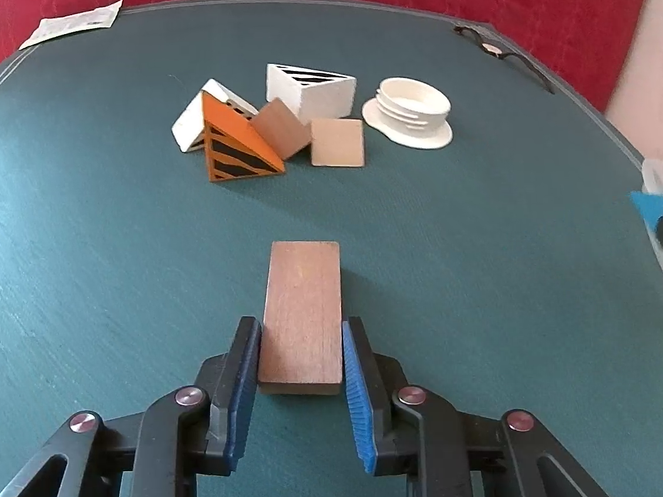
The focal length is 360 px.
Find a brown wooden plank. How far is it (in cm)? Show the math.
Pixel: (302, 314)
Edges: (263, 317), (343, 318)
Size in the image = sqrt((343 - 263)^2 + (318 - 317)^2) = 80 px
Real size ≈ 2.7 cm
Distance = focal length * real size / size in the image = 360 * 2.7 / 80 = 12.2 cm
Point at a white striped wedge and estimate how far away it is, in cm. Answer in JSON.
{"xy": [312, 90], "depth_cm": 20.5}
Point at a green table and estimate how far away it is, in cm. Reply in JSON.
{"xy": [10, 290], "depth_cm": 12.7}
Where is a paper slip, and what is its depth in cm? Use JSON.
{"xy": [72, 22], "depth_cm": 36.7}
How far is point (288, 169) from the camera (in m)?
0.20
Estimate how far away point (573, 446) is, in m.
0.10
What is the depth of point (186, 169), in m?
0.19
